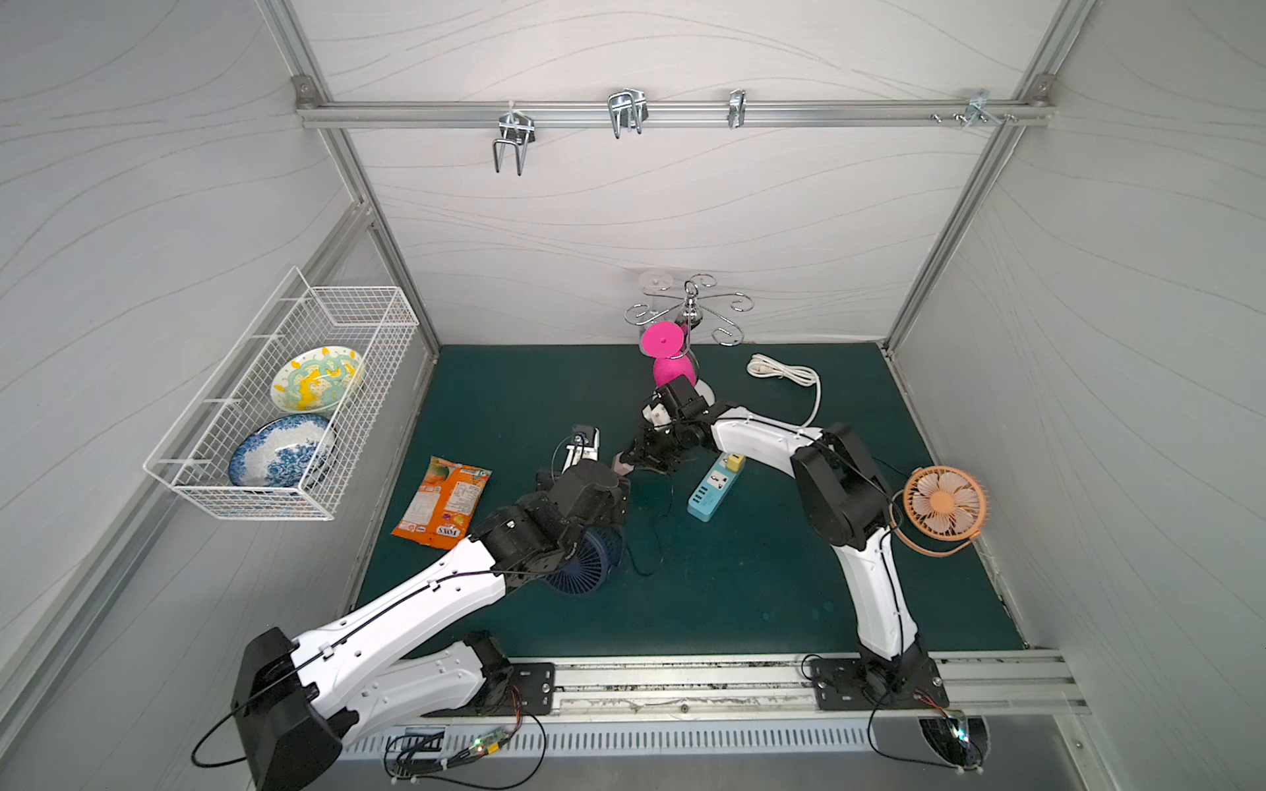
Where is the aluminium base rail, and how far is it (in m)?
(588, 687), 0.764 m
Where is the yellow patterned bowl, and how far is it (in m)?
(315, 380), 0.716 m
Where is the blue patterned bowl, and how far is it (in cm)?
(285, 451), 64.2 cm
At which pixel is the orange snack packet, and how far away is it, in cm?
(446, 498), 93.5 cm
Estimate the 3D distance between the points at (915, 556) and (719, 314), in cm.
56.9
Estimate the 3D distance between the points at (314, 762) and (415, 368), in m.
0.932
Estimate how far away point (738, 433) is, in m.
0.704
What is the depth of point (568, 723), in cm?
72.6
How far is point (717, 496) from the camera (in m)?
0.937
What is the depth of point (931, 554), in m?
0.884
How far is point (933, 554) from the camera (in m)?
0.886
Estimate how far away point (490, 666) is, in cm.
63.9
